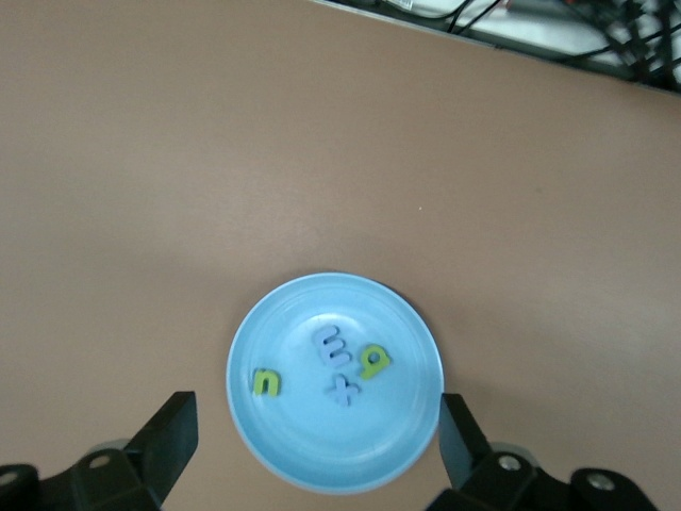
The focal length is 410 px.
Looking through the camera, the blue plate at x=341, y=452 is about 15 inches away.
Looking through the camera, pixel x=218, y=276 is about 16 inches away.
Looking through the camera, pixel x=17, y=346 is about 17 inches away.
Looking through the camera, pixel x=372, y=473 is about 15 inches away.
Looking through the camera, pixel x=472, y=435 is about 5 inches away.
Looking through the camera, pixel x=366, y=216 is about 16 inches away.
